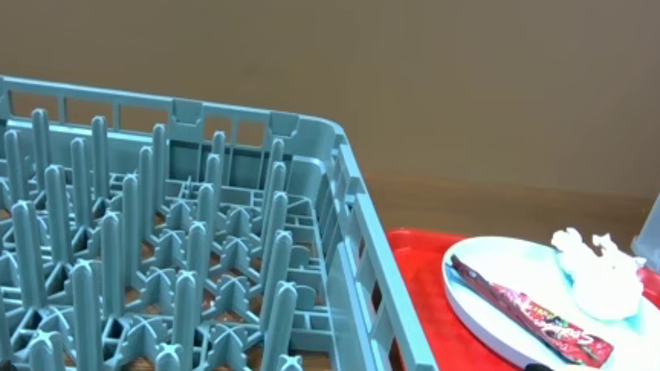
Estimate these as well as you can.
**Range to point <492, 130>?**
Depth: 67.2 cm.

**Please determine how far apart point <216, 338> and point <393, 296> are.**
My estimate is 12.4 cm.

**Which has the lower depth value, point <216, 338> or point <640, 46>?**
It looks like point <216, 338> is nearer.

**Calculate the distance from point <89, 2> to point <492, 130>.**
roughly 50.7 cm

**How distant is point <640, 46> from point <57, 264>?**
Estimated: 69.8 cm.

**Is the distance from the camera to point <474, 254> smaller than the distance from the camera to point <393, 296>? Yes or no?**
No

**How far back is point <89, 2> relative to point <57, 264>, as seen by the camera?**
About 17.3 cm.

